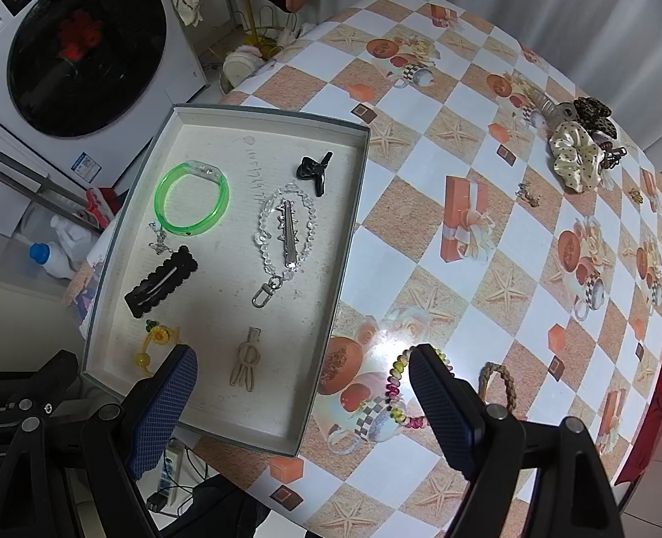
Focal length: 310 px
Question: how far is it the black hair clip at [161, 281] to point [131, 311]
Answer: approx. 0.042 meters

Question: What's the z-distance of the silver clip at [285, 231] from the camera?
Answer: approx. 0.266 meters

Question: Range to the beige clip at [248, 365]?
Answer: approx. 0.244 meters

